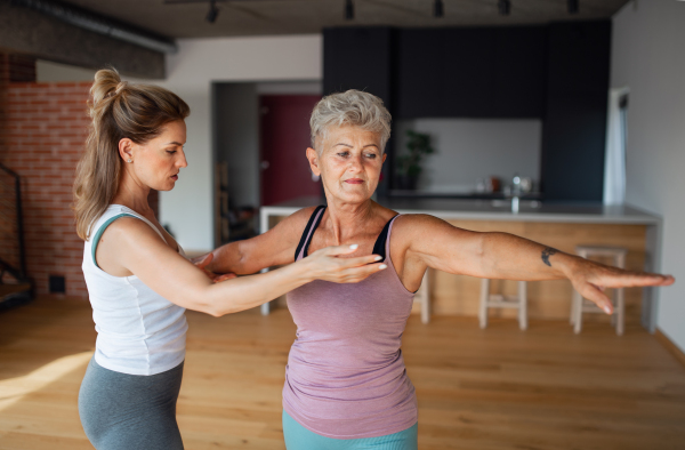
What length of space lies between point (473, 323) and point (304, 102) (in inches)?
231

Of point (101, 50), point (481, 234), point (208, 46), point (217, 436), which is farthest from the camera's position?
point (208, 46)

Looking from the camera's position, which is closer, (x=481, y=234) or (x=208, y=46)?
(x=481, y=234)

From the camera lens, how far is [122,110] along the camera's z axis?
1289mm

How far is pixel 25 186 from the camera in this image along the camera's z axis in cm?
558

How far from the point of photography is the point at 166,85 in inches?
314

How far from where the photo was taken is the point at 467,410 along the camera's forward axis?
3143 millimetres

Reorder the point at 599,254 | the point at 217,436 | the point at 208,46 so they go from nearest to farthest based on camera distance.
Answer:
1. the point at 217,436
2. the point at 599,254
3. the point at 208,46

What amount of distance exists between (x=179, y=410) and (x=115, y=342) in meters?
2.04

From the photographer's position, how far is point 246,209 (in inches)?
353

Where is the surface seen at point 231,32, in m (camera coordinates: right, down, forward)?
(-1.49, -2.57, 7.44)

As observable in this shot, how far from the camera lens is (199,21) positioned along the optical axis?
6781mm

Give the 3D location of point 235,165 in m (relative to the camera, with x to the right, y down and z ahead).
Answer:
(-1.84, -1.03, 9.61)

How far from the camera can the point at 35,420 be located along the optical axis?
3.03 meters

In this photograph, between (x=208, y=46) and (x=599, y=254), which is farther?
(x=208, y=46)

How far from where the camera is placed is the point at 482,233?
127cm

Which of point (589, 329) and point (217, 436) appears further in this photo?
point (589, 329)

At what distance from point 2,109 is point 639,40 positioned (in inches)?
248

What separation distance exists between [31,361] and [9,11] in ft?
11.1

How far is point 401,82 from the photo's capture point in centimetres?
714

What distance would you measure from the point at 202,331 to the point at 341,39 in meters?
4.19

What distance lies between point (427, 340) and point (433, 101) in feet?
12.1

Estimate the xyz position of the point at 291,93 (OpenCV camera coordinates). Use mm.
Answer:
(-878, -2280, 9633)
